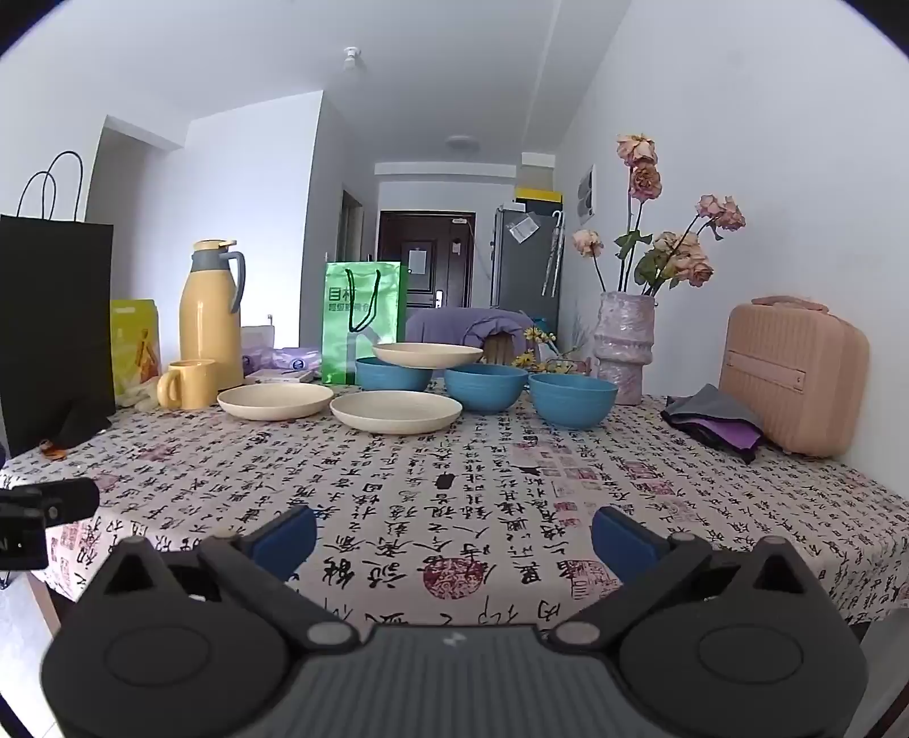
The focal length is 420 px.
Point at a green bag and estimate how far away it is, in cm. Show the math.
Pixel: (364, 308)
Edge pixels: (322, 321), (405, 324)
Span in the image = √((405 − 322)² + (324 − 321)²) = 83 px
Real span ≈ 18.9 cm
Distance from the camera = focal length × real span ÷ span in the image = 420 × 18.9 ÷ 83 = 95.6 cm
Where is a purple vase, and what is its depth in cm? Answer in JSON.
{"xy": [623, 336], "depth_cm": 85.1}
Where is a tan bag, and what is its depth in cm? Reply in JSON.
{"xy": [793, 362], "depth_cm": 52.7}
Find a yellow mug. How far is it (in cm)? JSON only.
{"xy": [187, 385], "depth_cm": 63.0}
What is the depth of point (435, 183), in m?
4.872
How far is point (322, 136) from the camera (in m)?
2.890
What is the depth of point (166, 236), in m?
2.932
